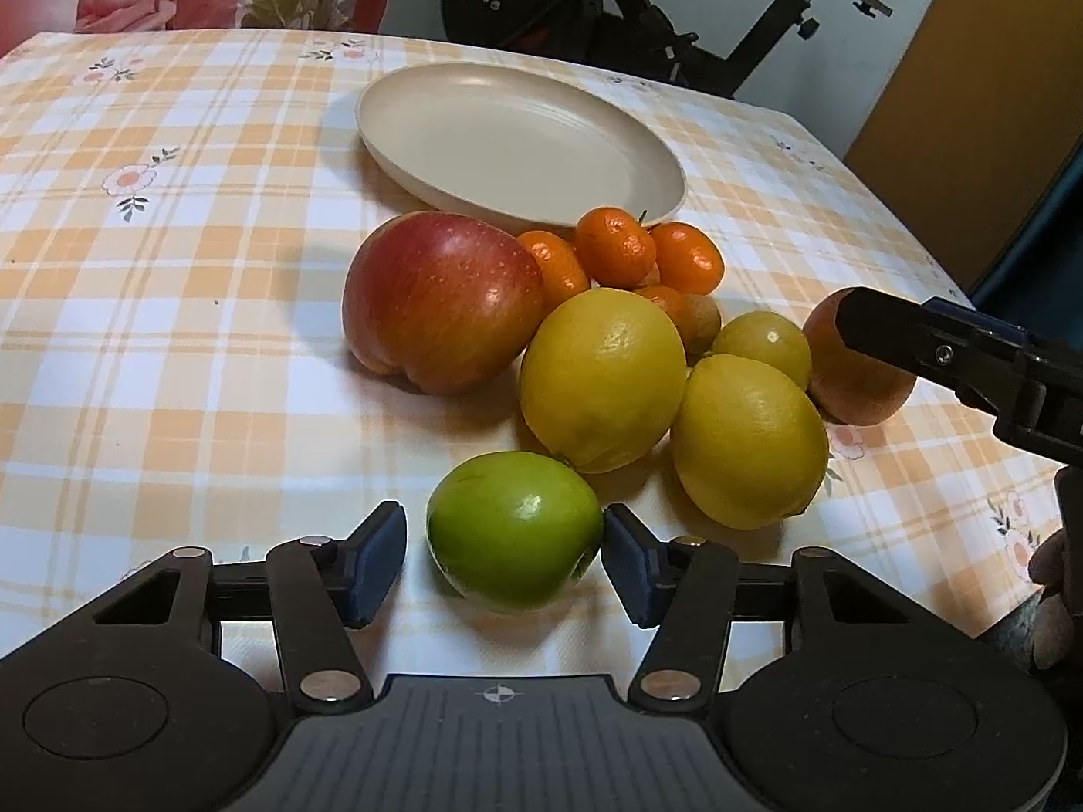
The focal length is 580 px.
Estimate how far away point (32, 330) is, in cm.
17.9
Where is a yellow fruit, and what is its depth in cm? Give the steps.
Location: (604, 370)
Opposite edges: (534, 338), (672, 420)
Apparent size = √((672 − 534)² + (420 − 338)²) = 161 px
True size ≈ 5.3 cm
Distance from the camera = focal length × true size ÷ apparent size = 580 × 5.3 ÷ 161 = 19.1 cm
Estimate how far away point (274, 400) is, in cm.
19.2
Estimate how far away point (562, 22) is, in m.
1.189
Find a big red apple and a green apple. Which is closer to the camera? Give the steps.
Big red apple: pixel (445, 300), depth ≈ 17.3 cm
Green apple: pixel (513, 523), depth ≈ 13.0 cm
Depths: 13.0 < 17.3
Closer to the camera: green apple
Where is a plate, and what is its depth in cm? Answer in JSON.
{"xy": [518, 150], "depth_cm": 33.3}
